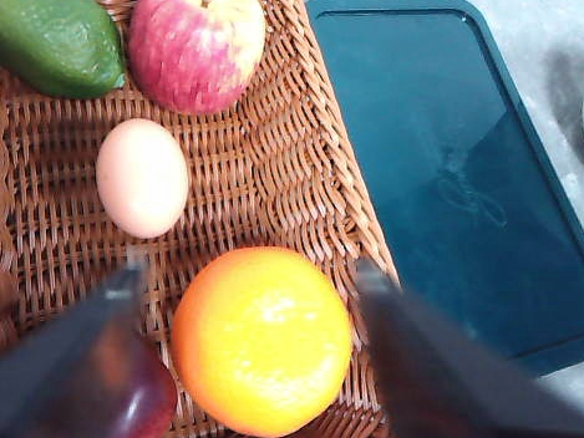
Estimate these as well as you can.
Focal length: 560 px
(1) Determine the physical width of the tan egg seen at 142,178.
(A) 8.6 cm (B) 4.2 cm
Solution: (B) 4.2 cm
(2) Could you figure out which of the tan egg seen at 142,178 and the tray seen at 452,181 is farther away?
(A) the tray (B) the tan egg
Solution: (A) the tray
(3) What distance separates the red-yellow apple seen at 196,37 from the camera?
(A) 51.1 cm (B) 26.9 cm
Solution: (B) 26.9 cm
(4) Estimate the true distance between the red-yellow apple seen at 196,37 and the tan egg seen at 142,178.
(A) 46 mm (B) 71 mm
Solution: (B) 71 mm
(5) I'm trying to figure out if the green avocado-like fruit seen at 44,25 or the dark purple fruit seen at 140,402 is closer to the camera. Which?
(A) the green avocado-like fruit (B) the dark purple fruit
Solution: (B) the dark purple fruit
